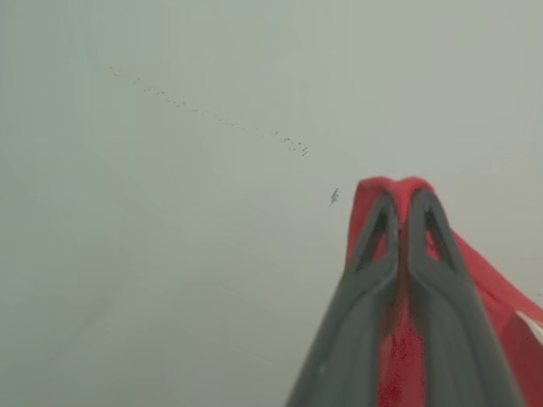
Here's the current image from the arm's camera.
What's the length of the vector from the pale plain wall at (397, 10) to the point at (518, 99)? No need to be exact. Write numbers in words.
four inches
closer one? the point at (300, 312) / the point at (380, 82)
the point at (380, 82)
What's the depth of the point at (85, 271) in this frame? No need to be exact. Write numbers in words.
eleven inches
